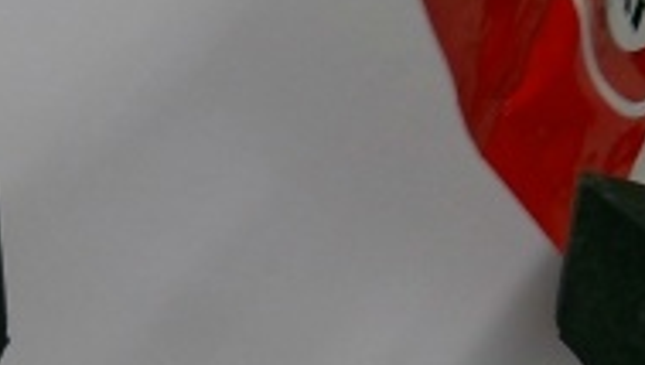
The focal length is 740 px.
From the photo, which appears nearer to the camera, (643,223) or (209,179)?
(643,223)

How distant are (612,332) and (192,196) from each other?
0.614 ft

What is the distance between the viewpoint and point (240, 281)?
245 millimetres

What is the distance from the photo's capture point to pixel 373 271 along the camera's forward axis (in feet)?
0.814

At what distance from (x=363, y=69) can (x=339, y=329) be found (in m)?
0.112

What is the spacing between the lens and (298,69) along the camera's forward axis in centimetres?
30.1

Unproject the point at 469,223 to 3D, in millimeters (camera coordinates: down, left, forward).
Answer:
(14, -48, 261)

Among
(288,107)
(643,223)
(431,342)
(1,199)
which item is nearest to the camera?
(643,223)

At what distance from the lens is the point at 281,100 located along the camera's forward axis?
0.291 m

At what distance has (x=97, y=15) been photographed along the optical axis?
0.319m

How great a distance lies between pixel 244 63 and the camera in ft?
0.992

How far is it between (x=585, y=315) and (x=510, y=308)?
0.147m

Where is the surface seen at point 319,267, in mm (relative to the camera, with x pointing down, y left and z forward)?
(28, 2, 249)

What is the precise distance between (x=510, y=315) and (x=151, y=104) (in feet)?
0.500

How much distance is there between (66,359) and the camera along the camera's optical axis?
226 millimetres

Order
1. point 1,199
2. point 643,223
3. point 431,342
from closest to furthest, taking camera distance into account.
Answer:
point 643,223 → point 431,342 → point 1,199

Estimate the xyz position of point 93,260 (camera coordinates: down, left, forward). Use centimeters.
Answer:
(2.7, 7.9, 24.7)

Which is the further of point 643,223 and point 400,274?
point 400,274

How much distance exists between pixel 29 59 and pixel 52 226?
90 mm

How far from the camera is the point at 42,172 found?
0.268m

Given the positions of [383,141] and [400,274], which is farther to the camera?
[383,141]

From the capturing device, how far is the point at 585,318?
100 mm
